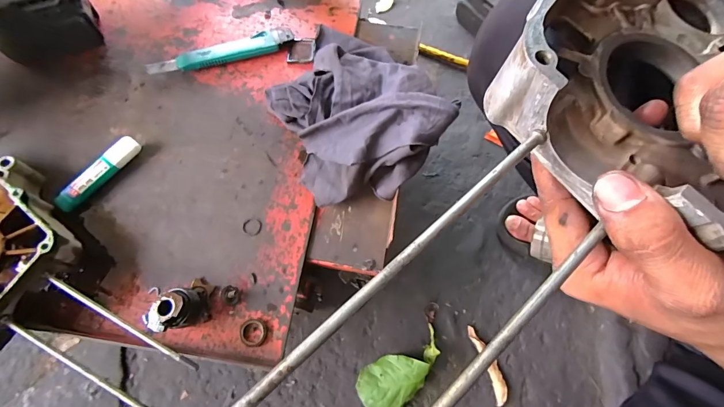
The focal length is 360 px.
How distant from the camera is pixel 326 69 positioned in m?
0.45

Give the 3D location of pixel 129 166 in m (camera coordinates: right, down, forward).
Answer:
(-0.276, -0.043, 0.431)

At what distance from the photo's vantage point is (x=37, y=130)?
447mm

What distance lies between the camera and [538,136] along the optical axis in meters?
0.16

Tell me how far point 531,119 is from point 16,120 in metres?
0.59

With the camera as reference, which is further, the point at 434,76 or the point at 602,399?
the point at 434,76

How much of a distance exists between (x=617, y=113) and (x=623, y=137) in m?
0.01

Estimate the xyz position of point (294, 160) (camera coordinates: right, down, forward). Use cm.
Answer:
(-8.4, -5.4, 44.8)

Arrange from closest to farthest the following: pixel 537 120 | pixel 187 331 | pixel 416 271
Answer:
1. pixel 537 120
2. pixel 187 331
3. pixel 416 271

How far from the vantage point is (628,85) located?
209 millimetres

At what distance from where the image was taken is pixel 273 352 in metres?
0.37

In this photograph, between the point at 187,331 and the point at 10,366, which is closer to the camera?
the point at 187,331

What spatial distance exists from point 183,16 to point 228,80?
133mm

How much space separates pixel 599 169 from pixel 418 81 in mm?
304

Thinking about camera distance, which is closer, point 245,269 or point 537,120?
point 537,120

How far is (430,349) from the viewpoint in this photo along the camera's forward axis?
520mm

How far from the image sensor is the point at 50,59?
481 mm

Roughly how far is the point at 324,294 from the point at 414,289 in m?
0.14

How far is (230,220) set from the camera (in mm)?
414

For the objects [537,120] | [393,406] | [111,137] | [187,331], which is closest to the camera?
[537,120]

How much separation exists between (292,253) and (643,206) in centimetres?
32.9

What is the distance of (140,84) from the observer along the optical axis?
47.5cm

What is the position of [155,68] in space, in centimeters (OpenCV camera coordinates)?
(-26.7, -17.6, 47.0)
